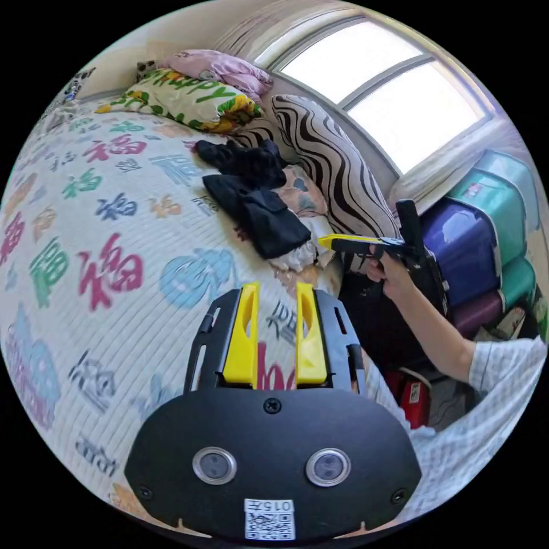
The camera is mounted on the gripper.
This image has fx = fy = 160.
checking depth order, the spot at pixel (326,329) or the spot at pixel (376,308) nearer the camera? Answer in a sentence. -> Looking at the spot at pixel (326,329) and the spot at pixel (376,308), the camera sits closer to the spot at pixel (326,329).
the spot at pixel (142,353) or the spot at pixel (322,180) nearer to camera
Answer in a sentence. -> For the spot at pixel (142,353) versus the spot at pixel (322,180), closer to the camera is the spot at pixel (142,353).
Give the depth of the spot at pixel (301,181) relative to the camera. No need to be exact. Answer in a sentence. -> Looking through the camera, the spot at pixel (301,181) is about 56 centimeters away.
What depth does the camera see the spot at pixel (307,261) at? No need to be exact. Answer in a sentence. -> From the viewpoint of this photo, the spot at pixel (307,261) is 49 centimeters away.
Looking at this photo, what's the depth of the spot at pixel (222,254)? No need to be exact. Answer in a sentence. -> The spot at pixel (222,254) is at a depth of 34 centimeters.
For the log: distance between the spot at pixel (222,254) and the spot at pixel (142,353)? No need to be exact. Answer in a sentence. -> Measured point to point, the spot at pixel (222,254) and the spot at pixel (142,353) are 25 centimeters apart.
